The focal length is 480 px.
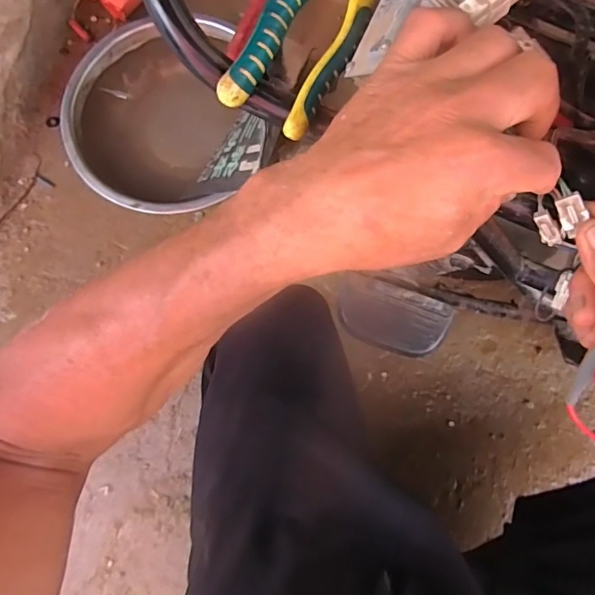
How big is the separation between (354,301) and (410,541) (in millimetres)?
263

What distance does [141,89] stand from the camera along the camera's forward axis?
0.937 meters

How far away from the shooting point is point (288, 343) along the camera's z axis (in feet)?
1.780

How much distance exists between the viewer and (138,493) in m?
0.865

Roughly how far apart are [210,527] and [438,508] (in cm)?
42.4

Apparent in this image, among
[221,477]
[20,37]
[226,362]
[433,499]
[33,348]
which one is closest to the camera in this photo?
[33,348]

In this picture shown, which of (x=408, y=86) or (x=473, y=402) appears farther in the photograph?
(x=473, y=402)

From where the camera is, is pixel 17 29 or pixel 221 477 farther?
pixel 17 29

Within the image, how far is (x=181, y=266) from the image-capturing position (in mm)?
240

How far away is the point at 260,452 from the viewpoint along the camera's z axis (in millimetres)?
511

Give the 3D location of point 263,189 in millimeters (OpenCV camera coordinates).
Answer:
(-15, -51, 223)

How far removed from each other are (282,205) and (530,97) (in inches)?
4.82

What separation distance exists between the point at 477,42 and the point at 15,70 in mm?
998

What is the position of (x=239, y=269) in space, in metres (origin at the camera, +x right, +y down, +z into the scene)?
(-0.025, -0.014, 0.225)

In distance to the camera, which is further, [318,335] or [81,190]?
[81,190]

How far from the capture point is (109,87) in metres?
0.909

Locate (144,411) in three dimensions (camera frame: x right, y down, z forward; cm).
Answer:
(-8.8, 6.5, 31.4)

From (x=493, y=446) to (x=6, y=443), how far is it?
2.345 ft

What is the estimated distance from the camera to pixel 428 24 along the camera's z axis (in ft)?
0.680

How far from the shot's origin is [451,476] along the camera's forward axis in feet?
2.594

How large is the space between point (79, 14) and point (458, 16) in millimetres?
1076

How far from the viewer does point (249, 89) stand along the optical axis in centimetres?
26.0

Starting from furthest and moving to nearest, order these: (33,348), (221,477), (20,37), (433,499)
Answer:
(20,37), (433,499), (221,477), (33,348)
